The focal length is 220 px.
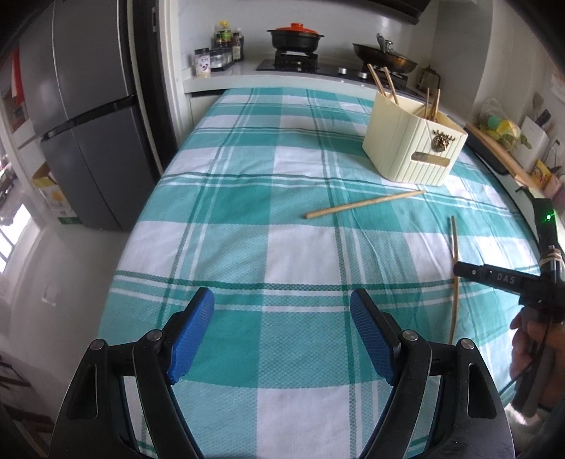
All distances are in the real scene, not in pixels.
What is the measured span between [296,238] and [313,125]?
32.4cm

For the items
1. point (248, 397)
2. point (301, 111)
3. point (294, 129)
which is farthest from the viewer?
point (301, 111)

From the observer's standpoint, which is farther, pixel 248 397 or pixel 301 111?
pixel 301 111

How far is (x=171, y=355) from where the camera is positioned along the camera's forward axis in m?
0.061

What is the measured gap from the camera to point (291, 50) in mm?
690

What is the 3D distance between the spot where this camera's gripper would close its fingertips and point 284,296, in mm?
76

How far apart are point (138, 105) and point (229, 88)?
0.339 meters

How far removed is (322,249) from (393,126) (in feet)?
0.747

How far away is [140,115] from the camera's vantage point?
0.592 metres

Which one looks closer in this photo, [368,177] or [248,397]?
[248,397]

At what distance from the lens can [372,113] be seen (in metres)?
0.329

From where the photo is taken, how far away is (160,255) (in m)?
0.221

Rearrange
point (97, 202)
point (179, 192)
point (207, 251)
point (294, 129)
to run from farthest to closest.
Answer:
point (97, 202) > point (294, 129) > point (179, 192) > point (207, 251)

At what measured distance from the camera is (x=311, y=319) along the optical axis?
0.618ft

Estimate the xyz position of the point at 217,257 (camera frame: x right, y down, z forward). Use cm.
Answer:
(-6.8, 2.5, 22.5)

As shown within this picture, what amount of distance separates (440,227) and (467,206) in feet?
0.457

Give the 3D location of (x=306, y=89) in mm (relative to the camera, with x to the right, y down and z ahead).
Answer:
(86, -484, 613)

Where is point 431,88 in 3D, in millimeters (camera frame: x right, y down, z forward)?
(896, -865, 841)

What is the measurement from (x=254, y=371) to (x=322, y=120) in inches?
20.06

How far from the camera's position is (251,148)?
1.195 feet

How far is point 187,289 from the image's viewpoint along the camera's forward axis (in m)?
0.199

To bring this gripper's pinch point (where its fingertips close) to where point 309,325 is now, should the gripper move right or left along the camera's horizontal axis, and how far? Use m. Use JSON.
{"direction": "right", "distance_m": 0.026}

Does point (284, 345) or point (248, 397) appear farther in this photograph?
point (284, 345)

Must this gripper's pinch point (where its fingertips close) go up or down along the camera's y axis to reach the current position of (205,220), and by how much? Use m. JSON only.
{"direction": "up", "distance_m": 0.052}

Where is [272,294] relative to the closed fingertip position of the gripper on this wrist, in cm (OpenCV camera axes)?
(-0.8, 2.3, 7.2)

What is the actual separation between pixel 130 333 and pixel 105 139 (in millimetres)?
919

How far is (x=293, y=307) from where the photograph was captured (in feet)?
0.640
